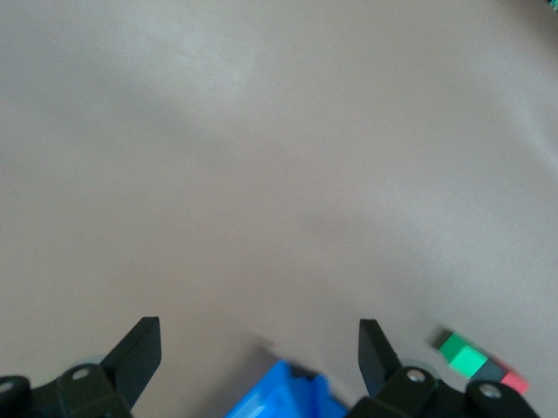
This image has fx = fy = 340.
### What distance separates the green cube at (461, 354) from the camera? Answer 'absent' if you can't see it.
434 mm

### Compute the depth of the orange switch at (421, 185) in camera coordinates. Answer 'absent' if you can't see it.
absent

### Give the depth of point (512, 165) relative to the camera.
414 mm

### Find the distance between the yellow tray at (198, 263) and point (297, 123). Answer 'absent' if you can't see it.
absent

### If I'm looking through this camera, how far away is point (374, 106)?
413 mm

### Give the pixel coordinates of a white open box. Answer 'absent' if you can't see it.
absent

